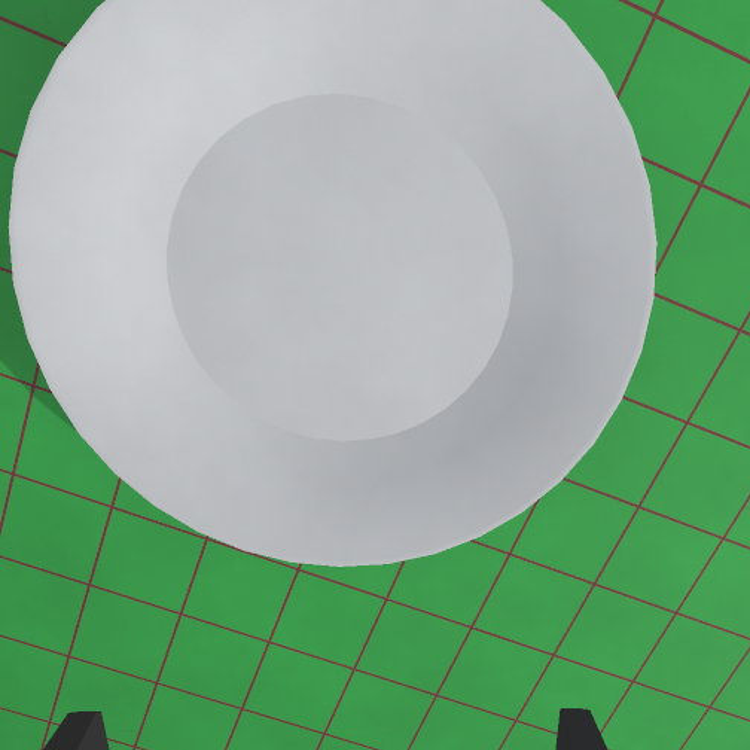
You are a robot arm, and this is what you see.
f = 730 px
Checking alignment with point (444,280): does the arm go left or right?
Going by the photo, right.
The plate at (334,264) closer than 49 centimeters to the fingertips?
Yes
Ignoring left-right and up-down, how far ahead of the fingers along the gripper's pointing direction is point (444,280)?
Point (444,280): 21.9 centimeters.
